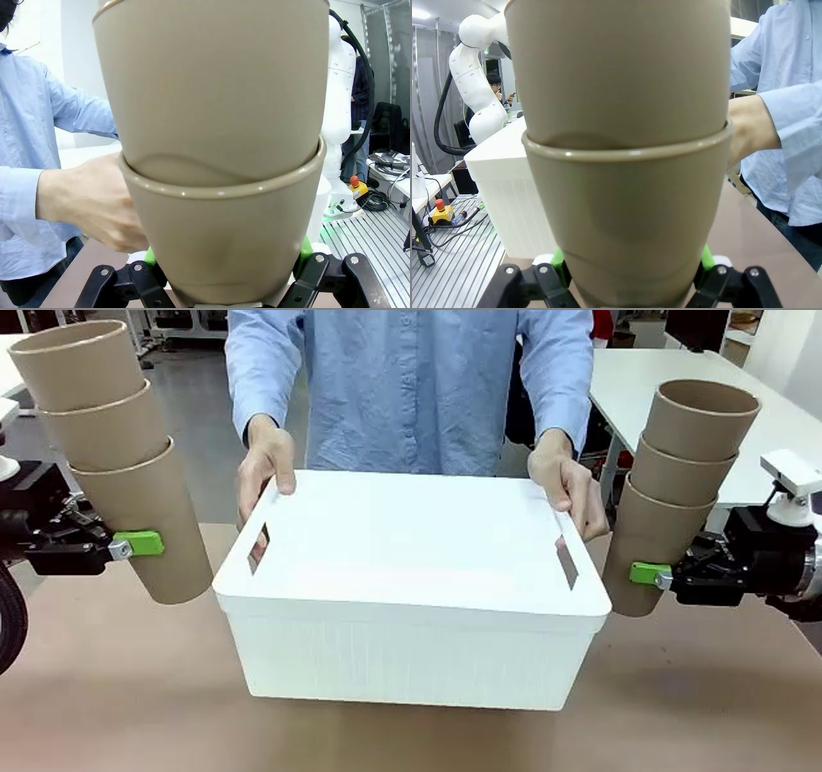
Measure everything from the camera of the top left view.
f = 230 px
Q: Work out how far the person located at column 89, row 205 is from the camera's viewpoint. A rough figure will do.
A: 220 mm
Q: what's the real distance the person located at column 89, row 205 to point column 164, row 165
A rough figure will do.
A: 193 mm
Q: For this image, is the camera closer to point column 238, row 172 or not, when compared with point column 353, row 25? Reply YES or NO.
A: YES
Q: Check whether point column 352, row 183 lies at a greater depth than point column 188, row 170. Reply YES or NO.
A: YES
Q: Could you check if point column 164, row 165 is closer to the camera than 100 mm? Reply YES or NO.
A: YES
